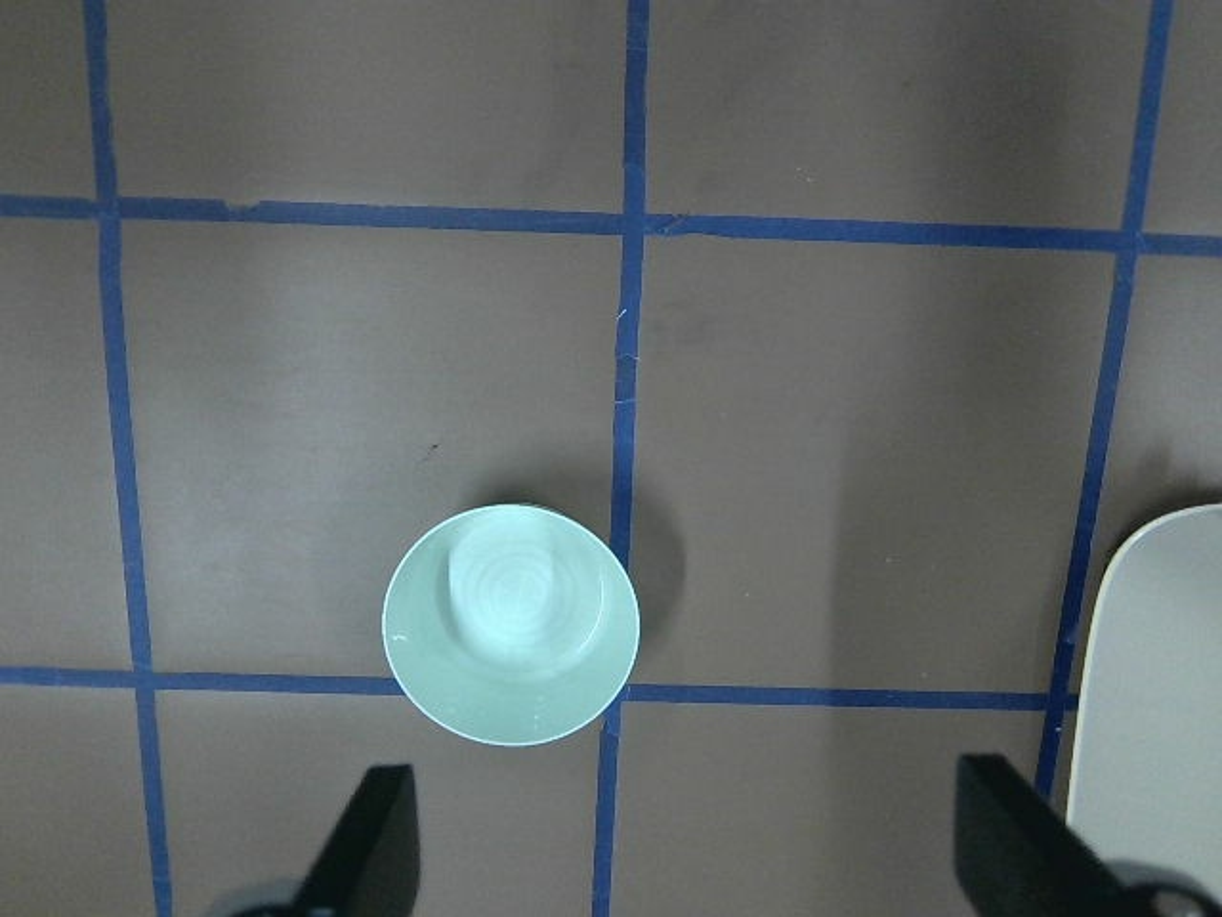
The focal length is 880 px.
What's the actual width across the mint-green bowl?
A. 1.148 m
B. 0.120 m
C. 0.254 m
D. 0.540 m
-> B
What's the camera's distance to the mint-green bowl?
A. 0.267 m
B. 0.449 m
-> B
